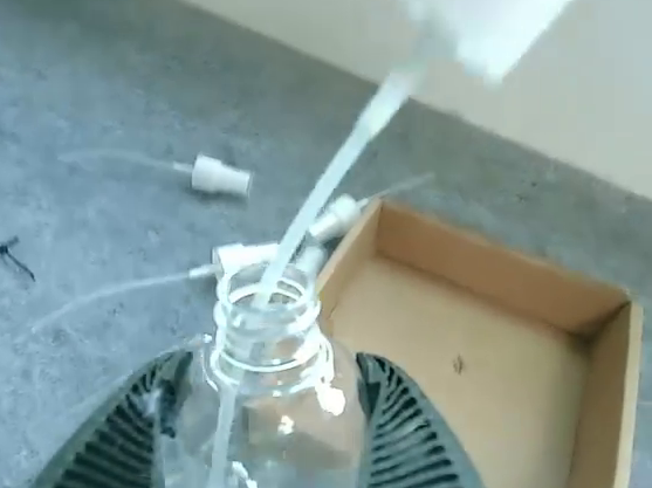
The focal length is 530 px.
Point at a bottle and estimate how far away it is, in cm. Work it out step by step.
Location: (299, 420)
Opposite edges: (176, 403), (359, 403)
Size in pixels = 359 − 176 = 183 px
Physical size ≈ 3.8 cm
Depth = focal length × physical size ÷ size in pixels = 530 × 3.8 ÷ 183 = 11.0 cm
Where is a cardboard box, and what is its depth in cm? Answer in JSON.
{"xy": [523, 348], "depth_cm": 30.3}
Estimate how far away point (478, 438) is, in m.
0.26
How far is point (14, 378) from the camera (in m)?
0.27
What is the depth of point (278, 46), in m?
0.54
